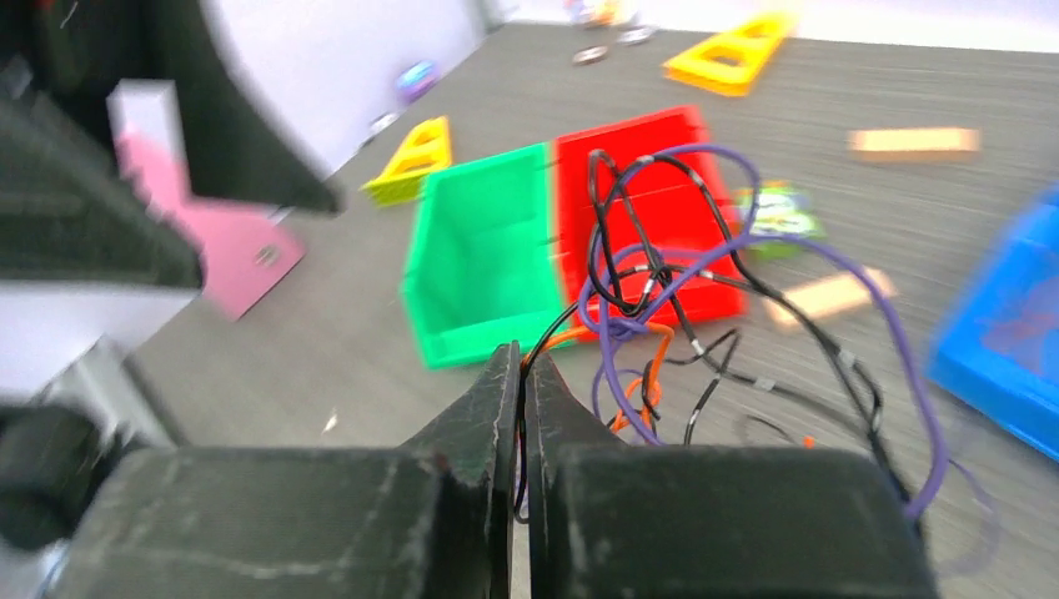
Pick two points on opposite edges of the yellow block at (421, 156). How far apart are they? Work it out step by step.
Real size ≈ 13.0 cm
Edges: (378, 204), (448, 128)
Size in pixels = √((448 − 378)² + (204 − 128)²) = 103 px
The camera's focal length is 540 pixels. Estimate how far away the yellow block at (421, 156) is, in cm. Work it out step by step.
Distance from the camera = focal length × real size / size in pixels = 540 × 13.0 / 103 = 68.2 cm
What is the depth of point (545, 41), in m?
0.764
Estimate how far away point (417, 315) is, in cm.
41.4
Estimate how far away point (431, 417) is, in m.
0.430
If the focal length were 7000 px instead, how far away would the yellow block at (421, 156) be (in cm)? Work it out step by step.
Distance from the camera = focal length × real size / size in pixels = 7000 × 13.0 / 103 = 883.5 cm
